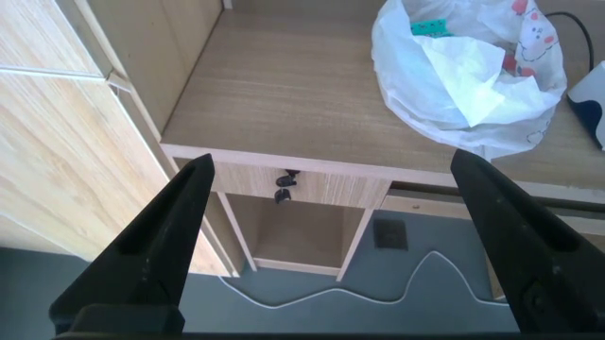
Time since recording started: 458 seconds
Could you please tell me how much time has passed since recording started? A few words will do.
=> 458 seconds
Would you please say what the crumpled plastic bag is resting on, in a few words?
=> On the wooden desk surface
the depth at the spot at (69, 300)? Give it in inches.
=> Maybe 2.7 in.
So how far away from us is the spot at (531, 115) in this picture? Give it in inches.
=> I'd say 14.5 in.
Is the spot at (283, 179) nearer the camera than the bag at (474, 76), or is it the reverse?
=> The bag.
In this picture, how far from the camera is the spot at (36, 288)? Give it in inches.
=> 36.9 in, roughly.
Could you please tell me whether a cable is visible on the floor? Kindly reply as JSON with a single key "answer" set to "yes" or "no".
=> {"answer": "yes"}
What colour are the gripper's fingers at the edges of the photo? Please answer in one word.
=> Black
